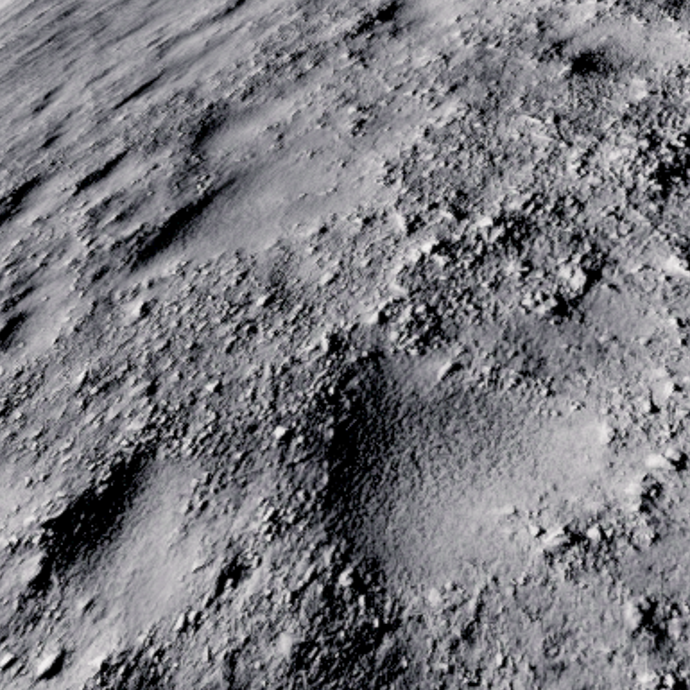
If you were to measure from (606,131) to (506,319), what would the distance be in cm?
150

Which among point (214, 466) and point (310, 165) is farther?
point (310, 165)

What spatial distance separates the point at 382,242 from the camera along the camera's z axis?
317 centimetres

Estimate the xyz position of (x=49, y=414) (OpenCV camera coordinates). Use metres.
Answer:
(-1.58, 0.37, 2.84)

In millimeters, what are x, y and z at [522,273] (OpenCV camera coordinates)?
(757, -303, 2700)

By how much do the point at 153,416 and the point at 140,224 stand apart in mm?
2143

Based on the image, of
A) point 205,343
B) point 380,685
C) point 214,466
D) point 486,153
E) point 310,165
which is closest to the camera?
point 380,685

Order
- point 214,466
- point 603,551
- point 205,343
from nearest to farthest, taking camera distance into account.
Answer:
point 603,551, point 214,466, point 205,343

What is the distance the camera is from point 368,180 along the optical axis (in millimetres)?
3722

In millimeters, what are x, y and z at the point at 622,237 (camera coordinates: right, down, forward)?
(1162, -446, 2704)

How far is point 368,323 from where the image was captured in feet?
8.91

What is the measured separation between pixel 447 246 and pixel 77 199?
3676mm

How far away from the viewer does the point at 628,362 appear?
2.20 m

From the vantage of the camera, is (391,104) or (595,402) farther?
(391,104)

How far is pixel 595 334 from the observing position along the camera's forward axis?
2.34m

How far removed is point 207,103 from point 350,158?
265 centimetres

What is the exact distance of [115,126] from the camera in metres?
6.32

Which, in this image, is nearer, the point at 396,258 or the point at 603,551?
the point at 603,551

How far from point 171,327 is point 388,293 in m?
1.22

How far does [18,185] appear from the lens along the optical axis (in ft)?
19.3

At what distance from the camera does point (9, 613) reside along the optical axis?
6.54ft

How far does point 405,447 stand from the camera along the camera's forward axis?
7.06 feet

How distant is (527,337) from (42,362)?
2.66m
